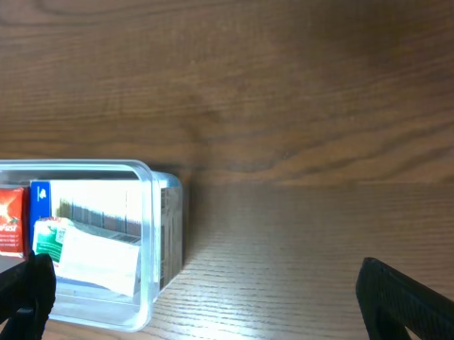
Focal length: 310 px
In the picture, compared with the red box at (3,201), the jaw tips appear lower.
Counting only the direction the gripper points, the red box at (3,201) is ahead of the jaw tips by 21.0 centimeters.
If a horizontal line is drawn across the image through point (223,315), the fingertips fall above it.
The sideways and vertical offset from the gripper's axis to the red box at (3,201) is 21.9 centimeters left and 9.7 centimeters down.
